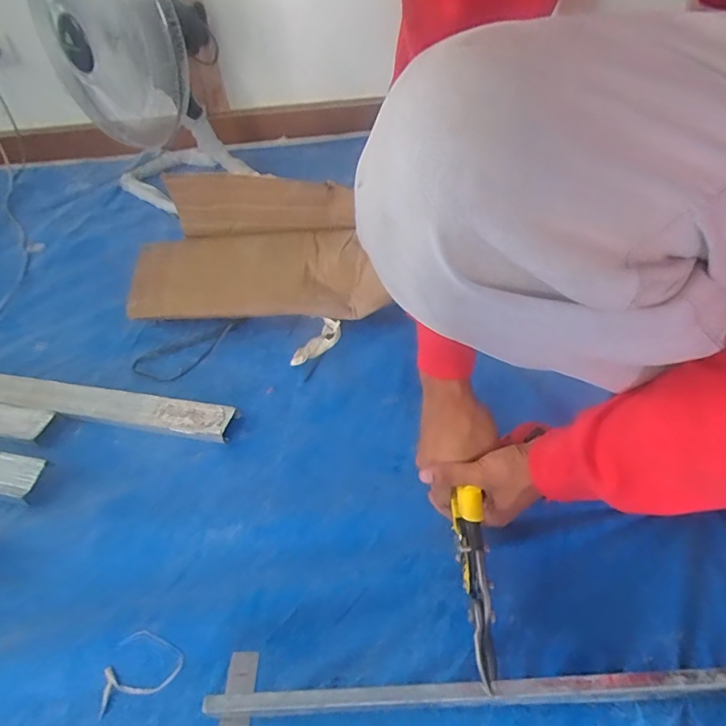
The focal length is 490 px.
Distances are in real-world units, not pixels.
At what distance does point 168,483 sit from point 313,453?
18.7 centimetres

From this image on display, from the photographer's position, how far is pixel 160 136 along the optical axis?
108.4 centimetres

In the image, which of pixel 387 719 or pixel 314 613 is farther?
pixel 314 613

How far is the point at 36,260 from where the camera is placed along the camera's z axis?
43.07 inches

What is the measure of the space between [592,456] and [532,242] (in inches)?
10.33

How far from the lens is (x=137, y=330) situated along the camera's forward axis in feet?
2.859

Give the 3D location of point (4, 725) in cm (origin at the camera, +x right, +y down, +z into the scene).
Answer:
(-31.4, 31.7, 43.1)

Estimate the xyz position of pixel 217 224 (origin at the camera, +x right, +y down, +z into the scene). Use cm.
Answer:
(-27.1, -25.9, 91.8)

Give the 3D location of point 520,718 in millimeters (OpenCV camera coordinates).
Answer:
(130, 294, 407)

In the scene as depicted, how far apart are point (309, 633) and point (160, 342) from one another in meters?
0.556

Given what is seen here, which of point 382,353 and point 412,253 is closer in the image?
point 412,253

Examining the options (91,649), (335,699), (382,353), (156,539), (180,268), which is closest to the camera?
(335,699)

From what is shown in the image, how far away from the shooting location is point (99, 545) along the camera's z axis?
561 millimetres

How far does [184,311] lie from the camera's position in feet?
2.605

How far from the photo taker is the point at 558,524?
51.5cm

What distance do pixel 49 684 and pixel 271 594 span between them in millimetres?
209

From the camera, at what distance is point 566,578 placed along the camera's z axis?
0.480m

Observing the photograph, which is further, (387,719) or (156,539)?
(156,539)

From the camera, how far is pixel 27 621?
495mm

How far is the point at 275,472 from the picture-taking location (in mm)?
607

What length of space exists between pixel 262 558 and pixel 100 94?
95.3 cm

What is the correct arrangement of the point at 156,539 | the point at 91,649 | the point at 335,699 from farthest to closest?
the point at 156,539 → the point at 91,649 → the point at 335,699

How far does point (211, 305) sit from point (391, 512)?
45.5 centimetres
